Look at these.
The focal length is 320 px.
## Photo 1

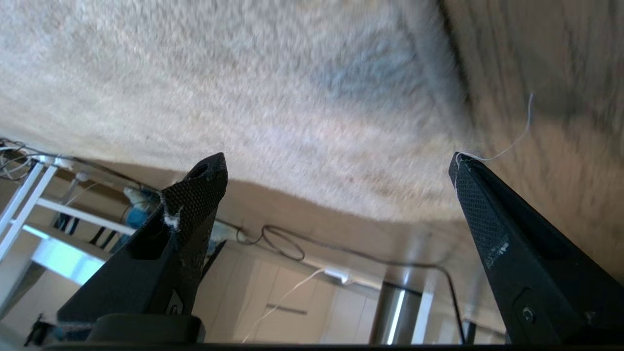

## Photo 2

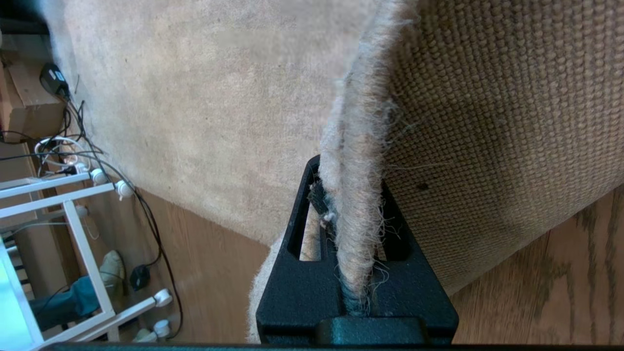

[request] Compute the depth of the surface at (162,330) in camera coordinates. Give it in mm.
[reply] roughly 1008 millimetres
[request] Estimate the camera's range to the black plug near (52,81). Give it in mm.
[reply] roughly 1103 millimetres
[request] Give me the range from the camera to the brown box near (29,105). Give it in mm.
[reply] roughly 1104 millimetres
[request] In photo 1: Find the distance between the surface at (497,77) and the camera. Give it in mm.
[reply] roughly 117 millimetres
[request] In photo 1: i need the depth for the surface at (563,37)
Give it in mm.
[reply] roughly 96 millimetres
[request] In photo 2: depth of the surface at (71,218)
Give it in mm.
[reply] roughly 802 millimetres
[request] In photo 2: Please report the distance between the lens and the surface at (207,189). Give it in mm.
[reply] roughly 615 millimetres
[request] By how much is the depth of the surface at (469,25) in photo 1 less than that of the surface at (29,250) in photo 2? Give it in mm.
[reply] 1599 millimetres
